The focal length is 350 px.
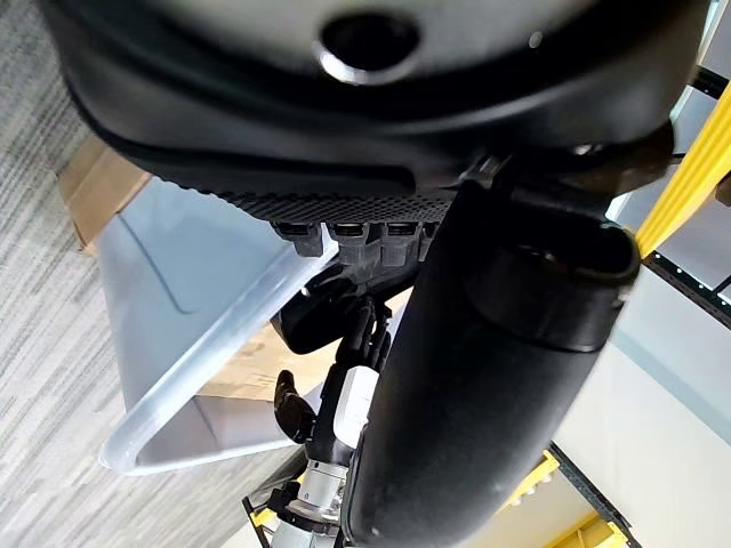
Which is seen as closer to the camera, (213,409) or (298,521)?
(298,521)

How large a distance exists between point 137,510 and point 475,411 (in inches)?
72.81

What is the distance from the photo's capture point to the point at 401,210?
80mm

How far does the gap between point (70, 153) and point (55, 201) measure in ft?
0.270

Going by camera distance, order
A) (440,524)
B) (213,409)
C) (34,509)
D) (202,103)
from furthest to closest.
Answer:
1. (34,509)
2. (213,409)
3. (440,524)
4. (202,103)

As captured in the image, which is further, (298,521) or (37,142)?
(37,142)

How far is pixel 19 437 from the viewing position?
772 mm

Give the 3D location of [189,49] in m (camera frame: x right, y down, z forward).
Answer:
(-0.024, -0.031, 0.043)

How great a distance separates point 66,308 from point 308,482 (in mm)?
585

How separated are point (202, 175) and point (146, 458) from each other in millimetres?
375

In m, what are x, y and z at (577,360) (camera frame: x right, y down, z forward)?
(0.031, 0.011, 0.055)

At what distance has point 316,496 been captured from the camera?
1.238ft

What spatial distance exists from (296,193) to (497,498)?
7.1cm

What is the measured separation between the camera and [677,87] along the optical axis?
0.047 meters

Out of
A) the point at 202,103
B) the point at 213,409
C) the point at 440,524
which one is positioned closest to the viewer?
the point at 202,103

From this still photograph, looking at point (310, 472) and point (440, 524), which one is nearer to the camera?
point (440, 524)

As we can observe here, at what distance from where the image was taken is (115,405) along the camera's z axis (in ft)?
2.932

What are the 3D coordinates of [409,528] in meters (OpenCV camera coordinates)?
(0.006, 0.052, 0.076)

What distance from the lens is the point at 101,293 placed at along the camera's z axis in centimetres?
65.5

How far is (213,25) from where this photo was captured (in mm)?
41

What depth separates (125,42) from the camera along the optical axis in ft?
0.137

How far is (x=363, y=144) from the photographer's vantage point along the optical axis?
0.053 meters

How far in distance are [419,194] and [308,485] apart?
15.80 inches
